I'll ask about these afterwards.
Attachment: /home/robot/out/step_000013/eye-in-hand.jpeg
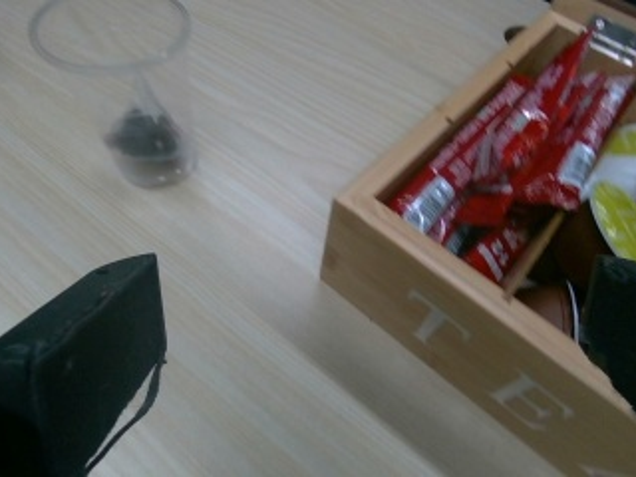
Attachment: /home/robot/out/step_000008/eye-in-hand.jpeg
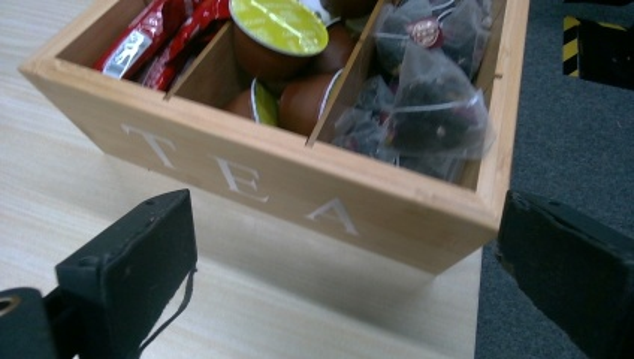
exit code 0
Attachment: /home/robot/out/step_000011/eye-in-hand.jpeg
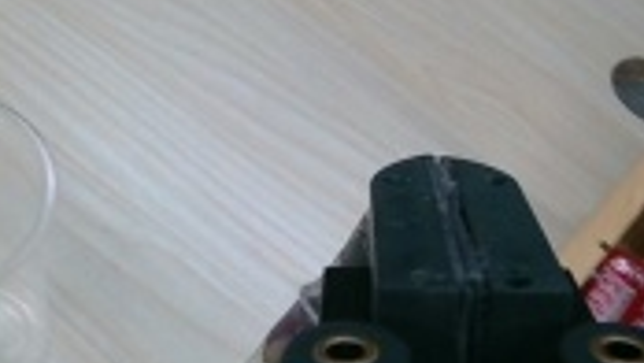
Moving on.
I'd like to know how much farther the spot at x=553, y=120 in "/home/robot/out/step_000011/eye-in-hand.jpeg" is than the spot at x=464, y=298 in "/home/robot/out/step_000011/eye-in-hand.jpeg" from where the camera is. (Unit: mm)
317
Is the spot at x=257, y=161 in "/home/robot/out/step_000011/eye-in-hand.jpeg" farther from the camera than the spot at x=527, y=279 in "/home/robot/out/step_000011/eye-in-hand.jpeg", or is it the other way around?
spot at x=257, y=161 in "/home/robot/out/step_000011/eye-in-hand.jpeg"
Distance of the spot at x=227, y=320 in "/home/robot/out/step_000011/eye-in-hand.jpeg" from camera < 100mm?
no
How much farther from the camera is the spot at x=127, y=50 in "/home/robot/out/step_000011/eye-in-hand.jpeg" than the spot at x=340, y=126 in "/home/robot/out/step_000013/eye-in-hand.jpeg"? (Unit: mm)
59
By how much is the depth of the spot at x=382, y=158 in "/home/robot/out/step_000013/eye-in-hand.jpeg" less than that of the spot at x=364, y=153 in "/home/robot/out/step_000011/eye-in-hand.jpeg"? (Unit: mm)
166
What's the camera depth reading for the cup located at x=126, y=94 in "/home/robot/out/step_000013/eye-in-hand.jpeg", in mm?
201
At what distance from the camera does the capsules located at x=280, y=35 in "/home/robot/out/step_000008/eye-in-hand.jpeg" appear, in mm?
159
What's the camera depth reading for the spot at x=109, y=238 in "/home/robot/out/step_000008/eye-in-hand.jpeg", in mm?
62
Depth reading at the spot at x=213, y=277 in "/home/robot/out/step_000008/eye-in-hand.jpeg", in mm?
183
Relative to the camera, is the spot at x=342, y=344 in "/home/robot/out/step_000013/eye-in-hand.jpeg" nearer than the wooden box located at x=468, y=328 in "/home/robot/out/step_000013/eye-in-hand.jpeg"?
no
